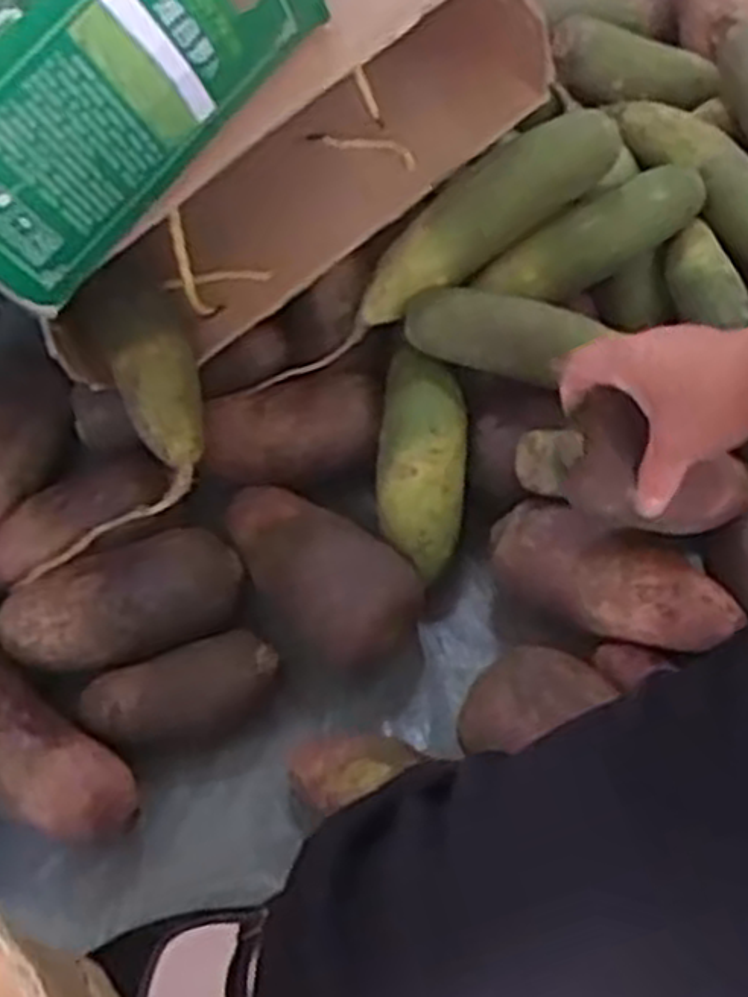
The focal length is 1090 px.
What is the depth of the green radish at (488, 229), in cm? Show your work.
Opposite edges: (358, 309), (617, 125)
Actual size ≈ 22.1 cm
Apparent size = √((617 − 358)² + (309 − 125)²) = 318 px
Distance = focal length × actual size / apparent size = 1090 × 22.1 / 318 = 75.8 cm
